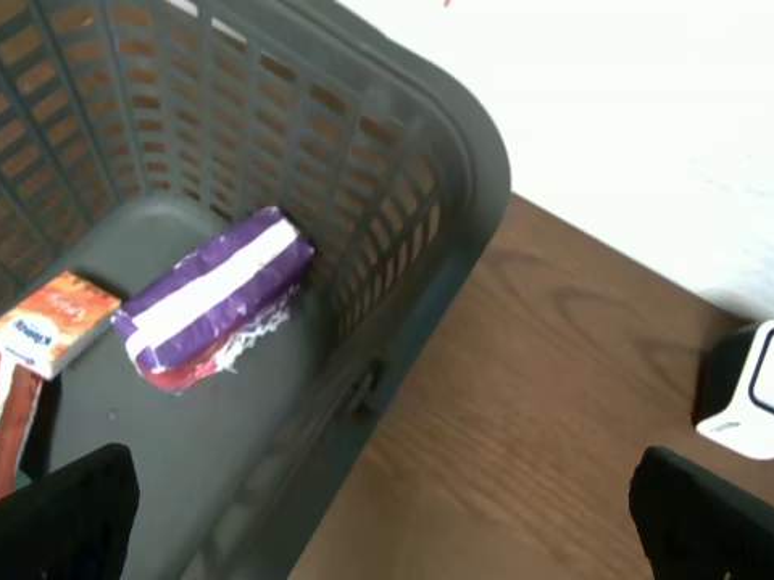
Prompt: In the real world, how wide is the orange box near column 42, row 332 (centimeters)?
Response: 7.1

